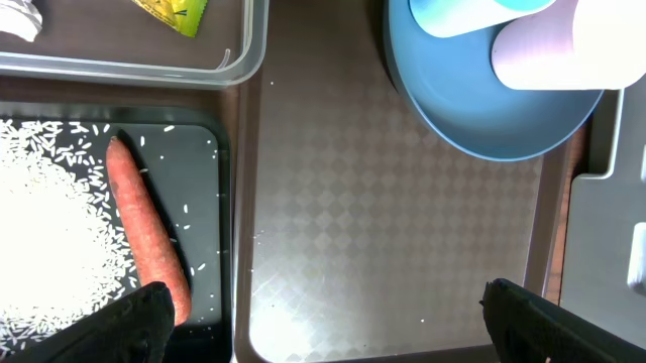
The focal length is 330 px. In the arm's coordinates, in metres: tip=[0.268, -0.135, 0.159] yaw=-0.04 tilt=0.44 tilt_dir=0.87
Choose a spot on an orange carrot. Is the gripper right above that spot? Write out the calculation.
Orange carrot: pixel (153, 252)
Going straight down, the gripper lands at: (265, 201)
Offset right in the image ≈ -0.076 m
Offset up in the image ≈ -0.029 m
Image right, in the arm's axes = (cos(yaw), sin(yaw)) = (cos(-0.04), sin(-0.04)) = (0.999, -0.040)
Image up, in the arm's axes = (-sin(yaw), cos(yaw)) = (0.040, 0.999)
Move = offset right × image right + offset up × image up = -0.076 × (0.999, -0.040) + (-0.029) × (0.040, 0.999) = (-0.077, -0.026) m
Goal = tip + move = (0.268, -0.135) + (-0.077, -0.026) = (0.191, -0.161) m
Length of the move = √((-0.077)² + (-0.026)²) = 0.081 m
Lined up (within 0.02 m)? 0.081 ≥ 0.02, so no
